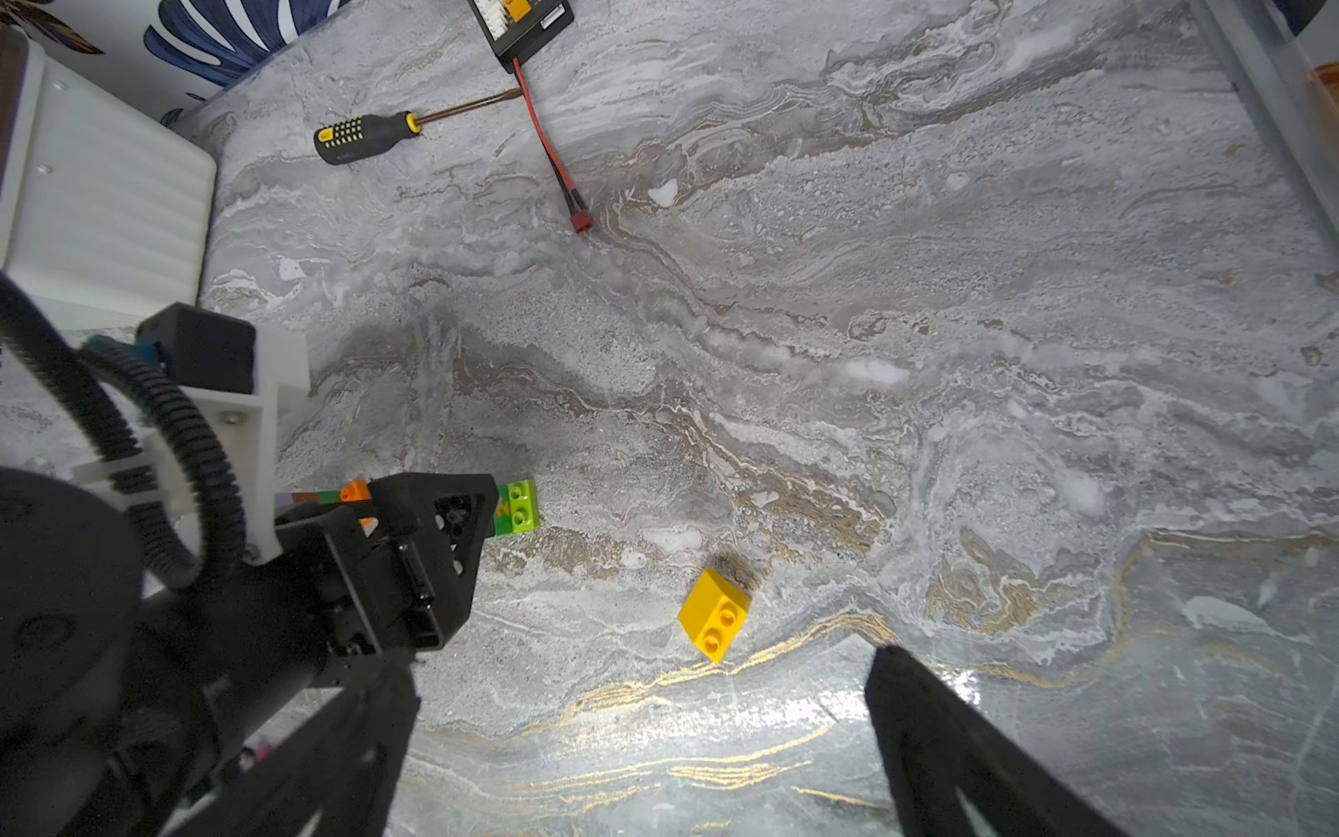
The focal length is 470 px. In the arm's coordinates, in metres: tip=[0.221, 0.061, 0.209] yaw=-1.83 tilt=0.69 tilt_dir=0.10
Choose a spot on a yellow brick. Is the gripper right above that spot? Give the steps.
Yellow brick: pixel (715, 614)
Spot straight below the gripper: (744, 559)
Gap right in the image ≈ -0.014 m
Gap up in the image ≈ -0.025 m
Image right, in the arm's axes = (cos(yaw), sin(yaw)) = (cos(-1.83), sin(-1.83)) = (-0.256, -0.967)
Image up, in the arm's axes = (-sin(yaw), cos(yaw)) = (0.967, -0.256)
Move = gap right · image right + gap up · image up = -0.014 · (-0.256, -0.967) + (-0.025) · (0.967, -0.256) = (-0.021, 0.020) m
Target = tip + move = (0.221, 0.061) + (-0.021, 0.020) = (0.200, 0.081) m
Length of the move = √((-0.021)² + 0.020²) = 0.029 m
Lined up (within 0.02 m)? 0.029 ≥ 0.02, so no
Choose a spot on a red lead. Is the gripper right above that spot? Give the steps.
Red lead: pixel (550, 144)
Spot straight below the gripper: (744, 559)
Gap right in the image ≈ -0.141 m
Gap up in the image ≈ 0.286 m
Image right, in the arm's axes = (cos(yaw), sin(yaw)) = (cos(-1.83), sin(-1.83)) = (-0.256, -0.967)
Image up, in the arm's axes = (-sin(yaw), cos(yaw)) = (0.967, -0.256)
Move = gap right · image right + gap up · image up = -0.141 · (-0.256, -0.967) + 0.286 · (0.967, -0.256) = (0.313, 0.063) m
Target = tip + move = (0.221, 0.061) + (0.313, 0.063) = (0.534, 0.124) m
Length of the move = √(0.313² + 0.063²) = 0.319 m
Lined up (within 0.02 m)? 0.319 ≥ 0.02, so no
